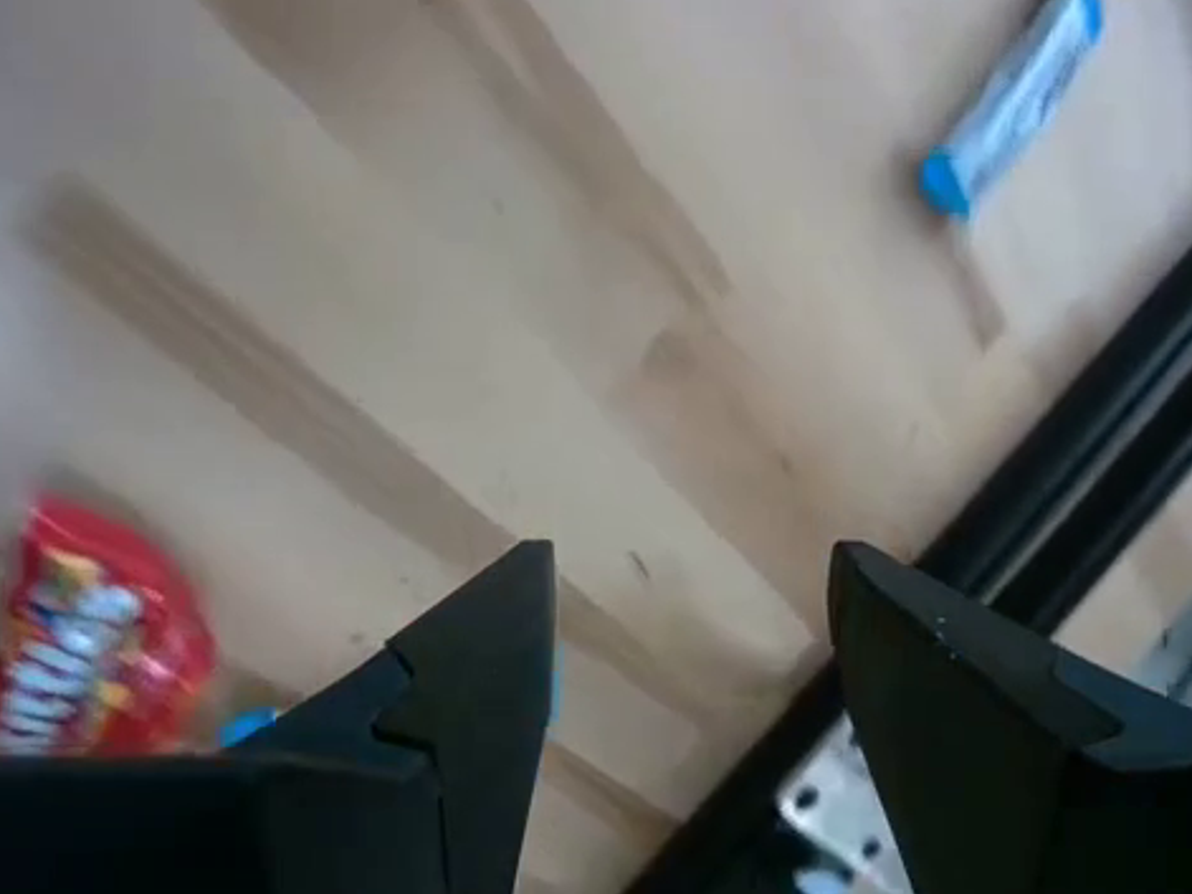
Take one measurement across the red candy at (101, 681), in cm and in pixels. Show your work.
Physical size ≈ 4.2 cm
Edge pixels: (2, 630), (182, 724)
Apparent size = √((182 − 2)² + (724 − 630)²) = 203 px
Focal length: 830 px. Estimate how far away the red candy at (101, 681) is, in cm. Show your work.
Distance = focal length × physical size ÷ apparent size = 830 × 4.2 ÷ 203 = 17.2 cm
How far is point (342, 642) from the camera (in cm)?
22.8
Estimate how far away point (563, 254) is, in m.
0.221
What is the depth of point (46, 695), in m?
0.176
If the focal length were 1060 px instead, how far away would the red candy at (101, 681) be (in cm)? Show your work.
Distance = focal length × physical size ÷ apparent size = 1060 × 4.2 ÷ 203 = 21.9 cm
